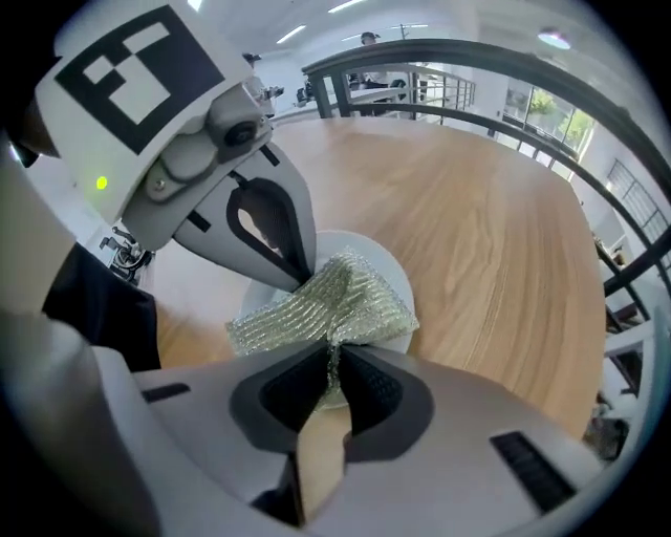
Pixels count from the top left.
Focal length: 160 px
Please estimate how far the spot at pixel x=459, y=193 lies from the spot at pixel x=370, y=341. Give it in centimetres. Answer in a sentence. It comes to 21.0 cm.
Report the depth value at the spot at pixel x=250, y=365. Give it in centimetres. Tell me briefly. 6.3 cm.
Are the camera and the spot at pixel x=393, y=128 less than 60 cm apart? Yes.
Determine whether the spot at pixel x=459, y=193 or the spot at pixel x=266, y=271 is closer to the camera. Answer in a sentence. The spot at pixel x=266, y=271 sits closer.
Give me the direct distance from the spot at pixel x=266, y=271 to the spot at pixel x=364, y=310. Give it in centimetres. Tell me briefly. About 7.7 cm, straight-line.
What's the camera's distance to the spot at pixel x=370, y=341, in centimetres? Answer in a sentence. I'd say 10.4 cm.
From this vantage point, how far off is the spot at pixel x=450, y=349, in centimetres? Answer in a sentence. Its depth is about 9.7 cm.
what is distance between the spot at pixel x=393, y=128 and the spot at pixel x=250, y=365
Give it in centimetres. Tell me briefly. ~50.9 cm
